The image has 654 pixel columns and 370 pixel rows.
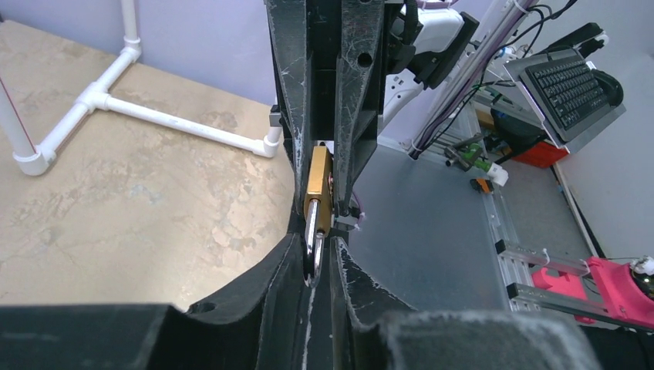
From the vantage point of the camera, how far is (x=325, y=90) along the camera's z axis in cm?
20.5

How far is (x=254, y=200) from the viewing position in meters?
0.665

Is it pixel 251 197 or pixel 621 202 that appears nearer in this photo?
pixel 251 197

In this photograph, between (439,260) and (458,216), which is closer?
(439,260)

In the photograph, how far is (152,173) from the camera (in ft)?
2.040

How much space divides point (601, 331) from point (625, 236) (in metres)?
1.994

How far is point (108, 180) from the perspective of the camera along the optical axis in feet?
1.915

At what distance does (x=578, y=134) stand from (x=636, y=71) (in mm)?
2577

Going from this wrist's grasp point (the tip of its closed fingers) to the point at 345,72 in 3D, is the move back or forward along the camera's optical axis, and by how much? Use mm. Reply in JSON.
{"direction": "forward", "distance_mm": 24}

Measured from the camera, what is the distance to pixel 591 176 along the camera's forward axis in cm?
256.7

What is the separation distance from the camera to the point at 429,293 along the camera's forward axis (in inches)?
26.23

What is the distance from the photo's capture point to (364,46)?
17.1 centimetres

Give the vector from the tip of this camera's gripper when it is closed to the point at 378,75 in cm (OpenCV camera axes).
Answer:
(3.5, -9.1, 4.7)

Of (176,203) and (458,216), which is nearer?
(176,203)

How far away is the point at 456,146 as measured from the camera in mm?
988

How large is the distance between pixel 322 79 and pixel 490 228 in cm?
78.5

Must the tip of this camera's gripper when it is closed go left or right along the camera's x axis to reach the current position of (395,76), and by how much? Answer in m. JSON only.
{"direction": "right", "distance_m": 0.109}

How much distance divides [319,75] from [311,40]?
0.022 metres

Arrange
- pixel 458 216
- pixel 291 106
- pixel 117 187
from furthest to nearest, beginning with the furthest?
pixel 458 216
pixel 117 187
pixel 291 106

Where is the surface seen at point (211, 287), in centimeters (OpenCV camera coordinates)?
(-19.6, 16.3, 53.6)

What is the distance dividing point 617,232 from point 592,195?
1.124 feet

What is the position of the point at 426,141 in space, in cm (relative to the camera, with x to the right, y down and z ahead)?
(25.2, -12.5, 88.8)

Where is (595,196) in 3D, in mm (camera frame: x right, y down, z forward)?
(2021, 64, 2512)

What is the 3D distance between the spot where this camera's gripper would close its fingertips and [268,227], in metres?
0.508

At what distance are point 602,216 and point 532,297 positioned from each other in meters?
2.306

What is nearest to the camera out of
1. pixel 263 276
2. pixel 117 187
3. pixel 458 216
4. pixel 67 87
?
pixel 263 276

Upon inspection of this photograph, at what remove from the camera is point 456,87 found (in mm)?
760
